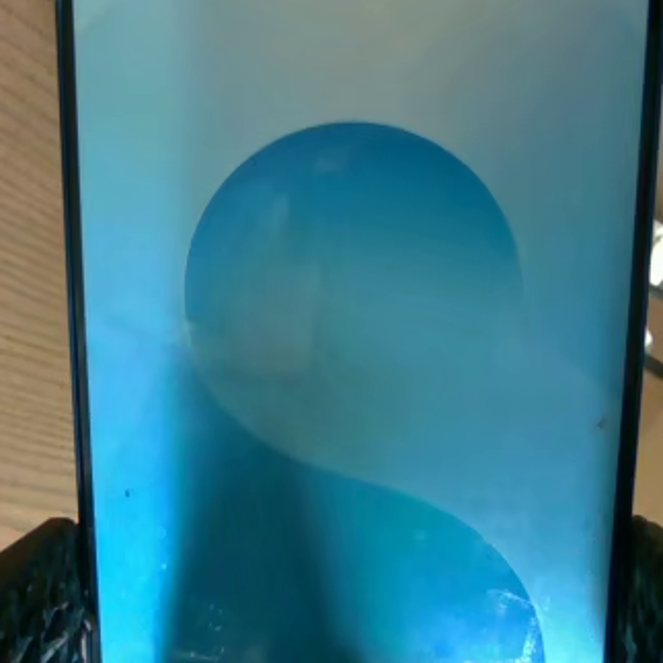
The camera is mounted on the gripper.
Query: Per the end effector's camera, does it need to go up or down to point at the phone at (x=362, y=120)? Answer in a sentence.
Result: Going by the hand-eye camera, the hand must shift toward the phone up.
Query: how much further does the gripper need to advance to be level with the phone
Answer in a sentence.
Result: Depth-wise, along the approach, the phone lies in front of the fingers by 11 millimetres.
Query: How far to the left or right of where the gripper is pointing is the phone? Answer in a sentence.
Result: The off-center distance of the phone from the gripper centerline is 1 millimetre right.
